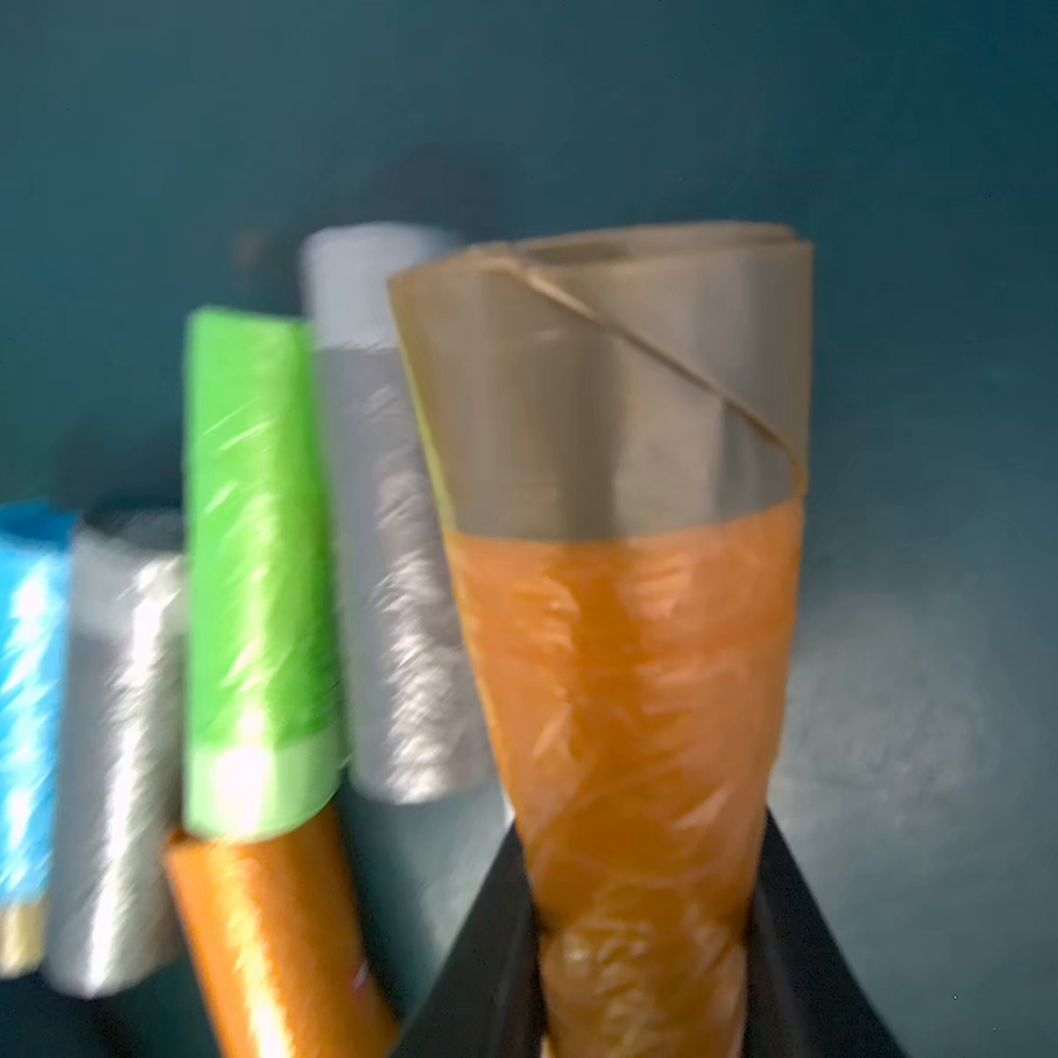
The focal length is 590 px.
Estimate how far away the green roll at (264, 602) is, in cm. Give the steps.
Real span ~ 14.5 cm
Edge pixels: (264, 838), (266, 317)
Span in the image = sqrt((266 - 264)**2 + (838 - 317)**2) = 521 px
Depth = focal length * real span / span in the image = 590 * 14.5 / 521 = 16.4 cm
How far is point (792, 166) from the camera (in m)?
0.167
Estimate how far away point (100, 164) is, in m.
0.218
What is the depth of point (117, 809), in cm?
19.5
